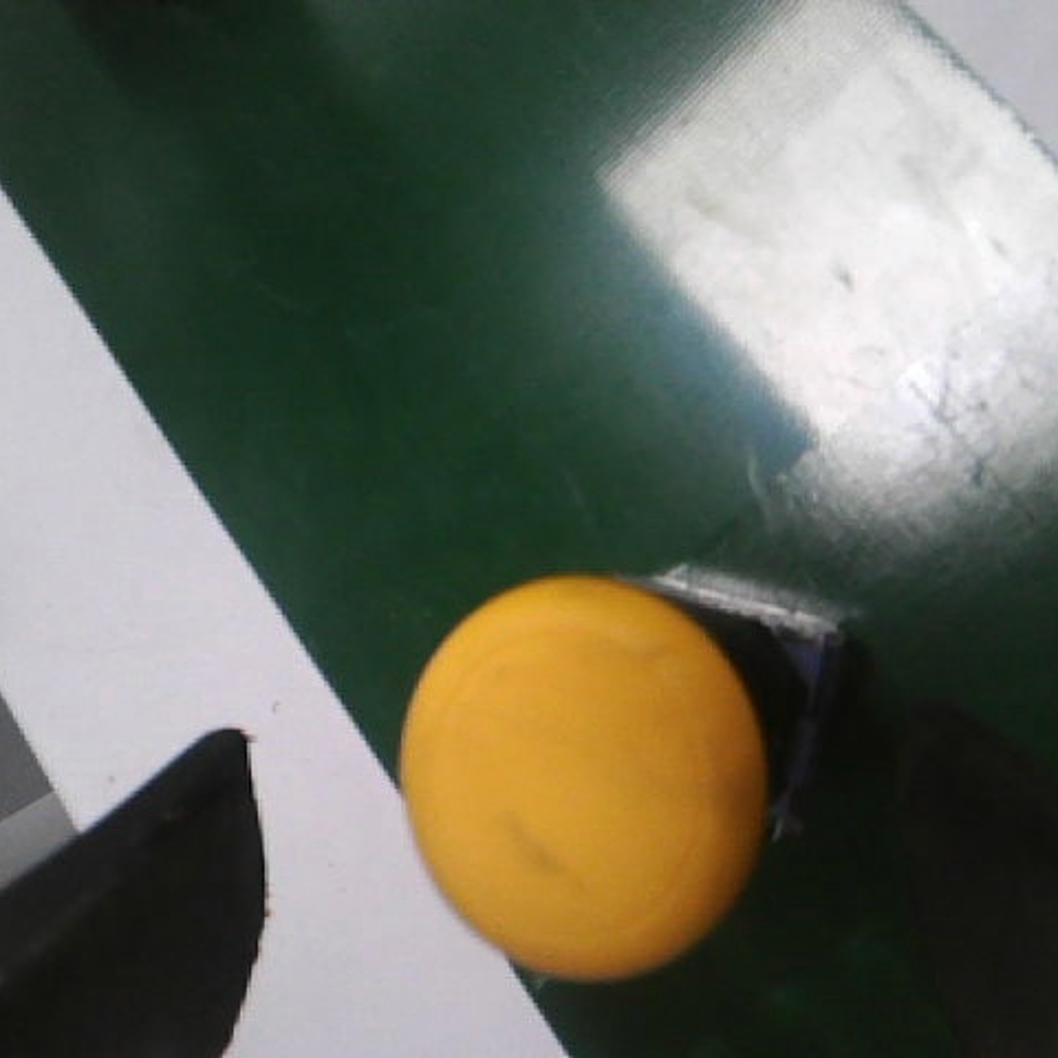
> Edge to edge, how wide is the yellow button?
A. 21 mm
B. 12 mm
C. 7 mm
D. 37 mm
D. 37 mm
